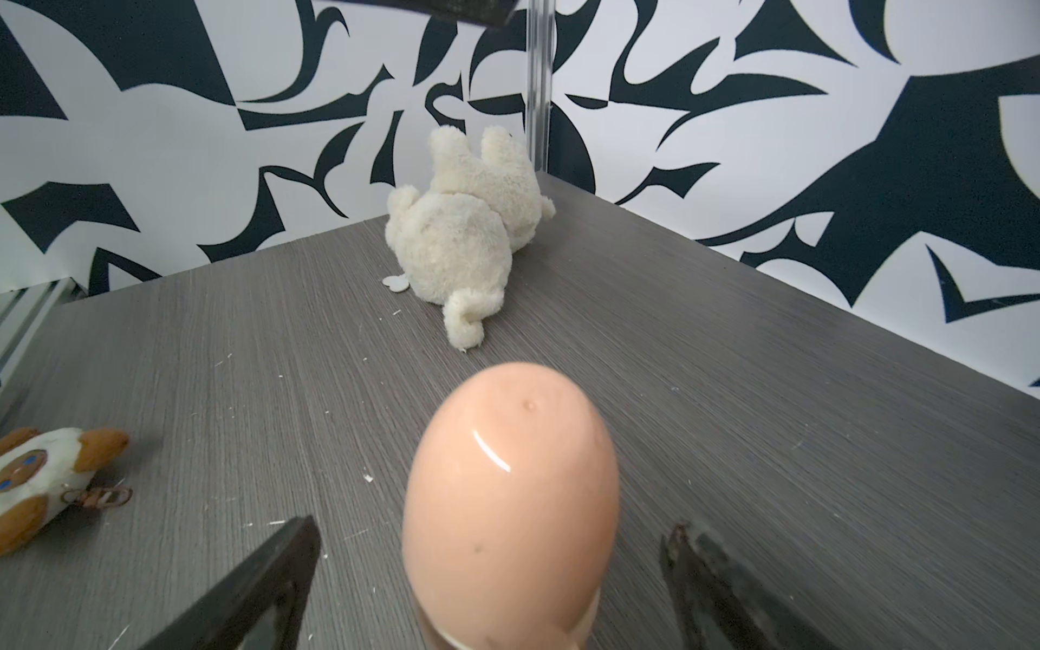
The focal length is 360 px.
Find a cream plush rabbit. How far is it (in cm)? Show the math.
Location: (461, 247)
Opposite edges: (395, 189), (513, 257)
Apparent size = sqrt((513 - 395)^2 + (257 - 189)^2) = 136 px
Real size ≈ 12.8 cm
Depth = focal length * real size / apparent size = 360 * 12.8 / 136 = 33.9 cm
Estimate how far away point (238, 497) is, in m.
0.241
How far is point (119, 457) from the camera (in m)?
0.268
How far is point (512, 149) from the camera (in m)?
0.431
